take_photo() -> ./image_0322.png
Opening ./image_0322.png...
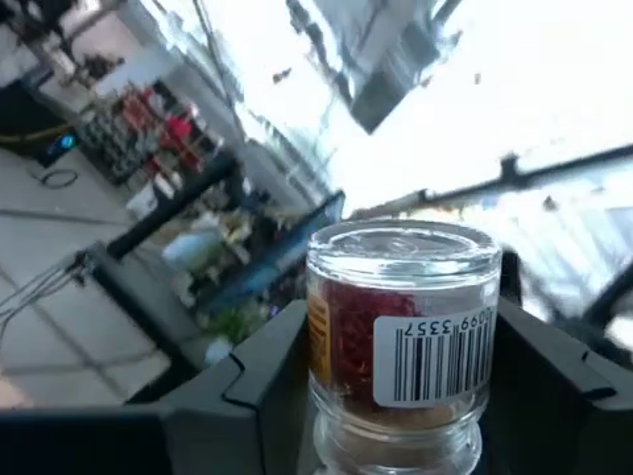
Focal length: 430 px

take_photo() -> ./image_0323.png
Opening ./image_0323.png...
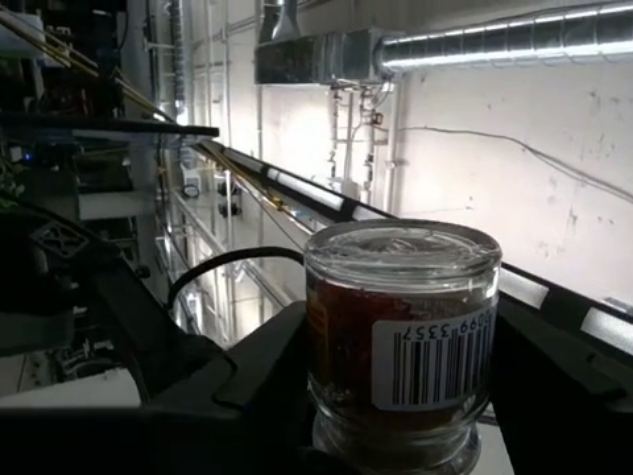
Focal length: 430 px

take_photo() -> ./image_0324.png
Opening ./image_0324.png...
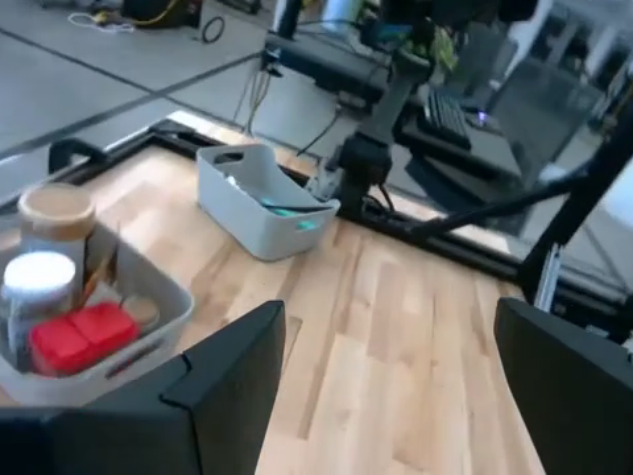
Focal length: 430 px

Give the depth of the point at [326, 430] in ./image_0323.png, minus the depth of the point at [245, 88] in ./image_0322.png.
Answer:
-13.9 feet
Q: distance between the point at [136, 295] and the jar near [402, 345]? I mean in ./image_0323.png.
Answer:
about 1.0 feet
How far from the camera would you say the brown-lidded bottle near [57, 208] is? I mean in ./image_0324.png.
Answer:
about 1.3 feet
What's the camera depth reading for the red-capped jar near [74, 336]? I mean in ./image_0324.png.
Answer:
about 1.1 feet
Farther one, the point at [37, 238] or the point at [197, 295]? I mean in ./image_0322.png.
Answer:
the point at [37, 238]
